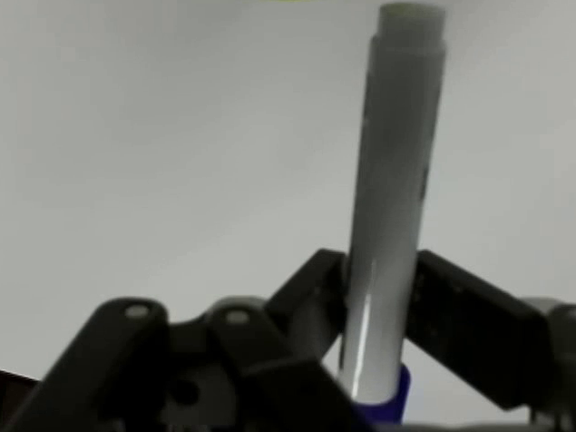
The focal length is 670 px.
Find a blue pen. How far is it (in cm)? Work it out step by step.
Position in the image: (392, 200)
Opposite edges: (353, 200), (423, 208)
Span in pixels = sqrt((423 - 353)^2 + (208 - 200)^2) = 70 px
Actual span: about 1.5 cm
Depth = focal length * actual span / span in pixels = 670 * 1.5 / 70 = 14.4 cm
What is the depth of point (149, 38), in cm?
30.5
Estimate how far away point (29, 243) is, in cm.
43.5
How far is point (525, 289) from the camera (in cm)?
46.8
